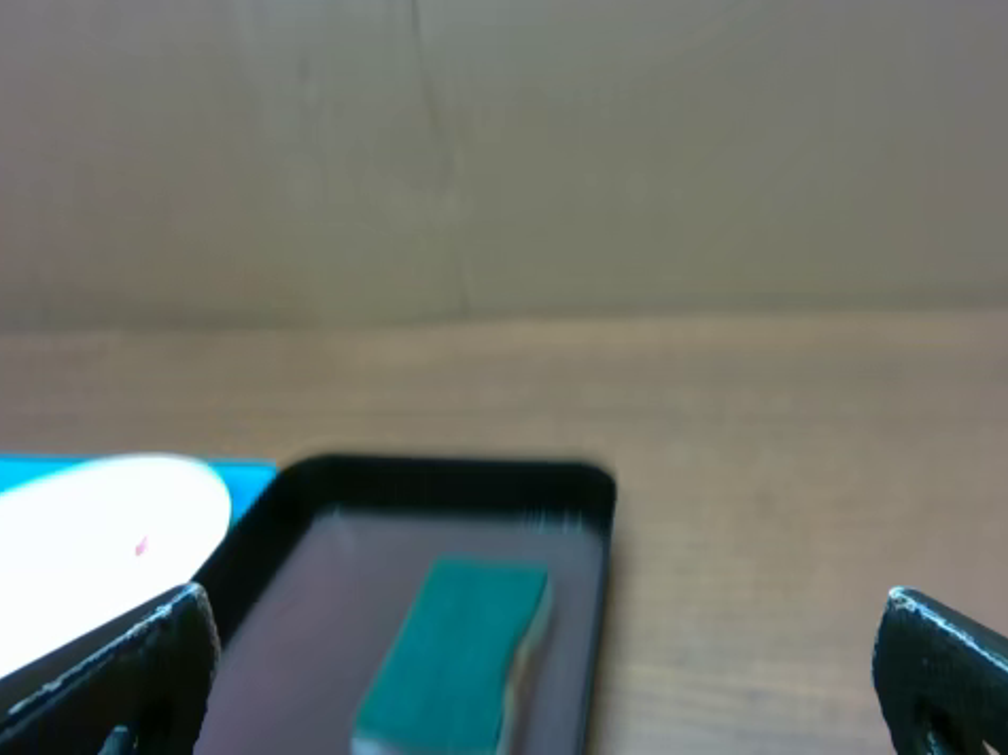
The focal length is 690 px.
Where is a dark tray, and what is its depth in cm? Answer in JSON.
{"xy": [315, 571], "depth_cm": 35.9}
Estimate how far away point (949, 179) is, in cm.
52.5
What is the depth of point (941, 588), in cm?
31.2
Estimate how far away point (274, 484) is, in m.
0.369
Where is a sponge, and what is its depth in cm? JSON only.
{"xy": [436, 711], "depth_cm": 24.9}
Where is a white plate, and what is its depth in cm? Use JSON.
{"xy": [102, 533], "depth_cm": 40.0}
